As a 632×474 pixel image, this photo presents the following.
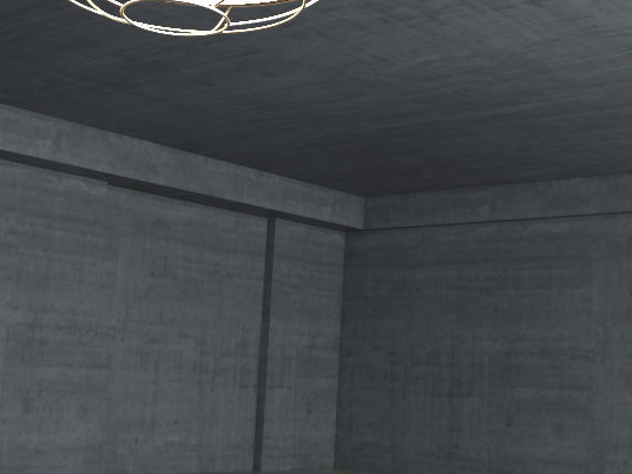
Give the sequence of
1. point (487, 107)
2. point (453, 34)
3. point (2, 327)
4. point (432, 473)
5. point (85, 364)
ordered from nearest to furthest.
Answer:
point (453, 34)
point (487, 107)
point (2, 327)
point (85, 364)
point (432, 473)

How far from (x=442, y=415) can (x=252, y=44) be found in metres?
7.93

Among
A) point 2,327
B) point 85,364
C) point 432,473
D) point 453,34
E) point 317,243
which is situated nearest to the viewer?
point 453,34

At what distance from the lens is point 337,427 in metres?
16.8

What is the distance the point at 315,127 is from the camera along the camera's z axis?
12347 mm

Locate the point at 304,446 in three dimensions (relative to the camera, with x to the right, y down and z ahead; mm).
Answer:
(-168, 3256, 16302)

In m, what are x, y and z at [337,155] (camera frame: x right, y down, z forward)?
(0.29, -1.08, 13.77)

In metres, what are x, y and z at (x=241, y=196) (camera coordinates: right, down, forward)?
(-1.04, -0.57, 14.83)

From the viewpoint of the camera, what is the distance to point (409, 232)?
16.4 meters

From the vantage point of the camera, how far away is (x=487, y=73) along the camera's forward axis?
9779mm

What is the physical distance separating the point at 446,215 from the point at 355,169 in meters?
1.91

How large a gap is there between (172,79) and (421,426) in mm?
7397

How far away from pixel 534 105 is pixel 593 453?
543 cm

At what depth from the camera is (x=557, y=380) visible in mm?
14316

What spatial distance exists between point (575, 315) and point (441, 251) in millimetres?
2516

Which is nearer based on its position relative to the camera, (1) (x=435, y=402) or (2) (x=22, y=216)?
(2) (x=22, y=216)

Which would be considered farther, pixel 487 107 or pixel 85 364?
pixel 85 364

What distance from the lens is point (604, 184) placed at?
46.1 feet

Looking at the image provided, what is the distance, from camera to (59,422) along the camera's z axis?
515 inches

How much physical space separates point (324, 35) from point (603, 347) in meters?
6.99

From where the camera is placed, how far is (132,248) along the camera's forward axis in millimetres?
14251

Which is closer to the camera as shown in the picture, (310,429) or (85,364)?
(85,364)

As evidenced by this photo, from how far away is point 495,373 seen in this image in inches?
590
